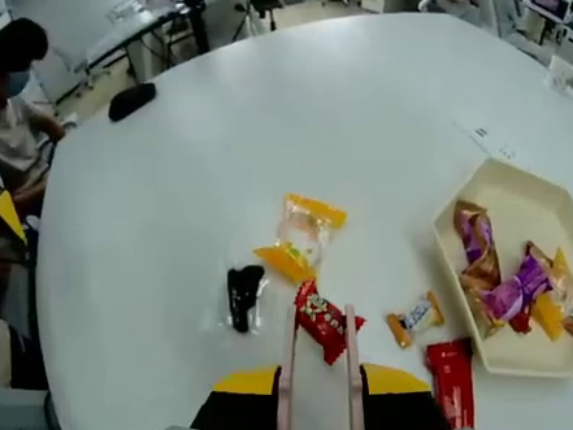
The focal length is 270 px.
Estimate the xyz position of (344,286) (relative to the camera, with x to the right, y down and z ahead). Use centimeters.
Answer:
(4.3, 5.3, 19.7)

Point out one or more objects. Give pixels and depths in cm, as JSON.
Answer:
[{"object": "red snack packet", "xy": [324, 320], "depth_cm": 14.3}, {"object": "round white table", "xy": [226, 152], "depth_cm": 29.7}]

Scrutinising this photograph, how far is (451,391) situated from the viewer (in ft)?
0.426

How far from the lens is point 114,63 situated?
305.3cm

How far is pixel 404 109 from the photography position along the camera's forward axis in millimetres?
308

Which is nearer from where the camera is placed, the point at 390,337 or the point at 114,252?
the point at 390,337

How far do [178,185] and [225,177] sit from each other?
2.15 inches

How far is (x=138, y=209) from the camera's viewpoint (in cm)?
27.1

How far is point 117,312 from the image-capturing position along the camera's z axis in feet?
0.684

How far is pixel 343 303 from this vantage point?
0.622ft

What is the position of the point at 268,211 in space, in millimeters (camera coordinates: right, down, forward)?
(-16, -4, 245)

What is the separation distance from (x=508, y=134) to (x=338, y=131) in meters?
0.241

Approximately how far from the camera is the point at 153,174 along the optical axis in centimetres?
29.8

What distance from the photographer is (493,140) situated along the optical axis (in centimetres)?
26.6

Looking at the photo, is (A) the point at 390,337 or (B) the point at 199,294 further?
(B) the point at 199,294

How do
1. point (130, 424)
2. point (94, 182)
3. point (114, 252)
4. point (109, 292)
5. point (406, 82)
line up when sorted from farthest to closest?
point (406, 82) → point (94, 182) → point (114, 252) → point (109, 292) → point (130, 424)

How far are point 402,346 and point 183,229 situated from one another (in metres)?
0.211

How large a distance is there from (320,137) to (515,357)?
284 millimetres
